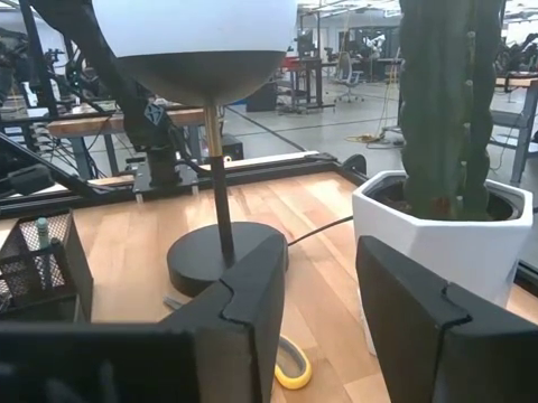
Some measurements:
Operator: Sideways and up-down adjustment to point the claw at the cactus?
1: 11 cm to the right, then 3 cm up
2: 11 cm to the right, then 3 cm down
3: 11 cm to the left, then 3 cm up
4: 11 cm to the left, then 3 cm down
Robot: 1
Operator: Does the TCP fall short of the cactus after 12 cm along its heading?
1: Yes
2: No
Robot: 1
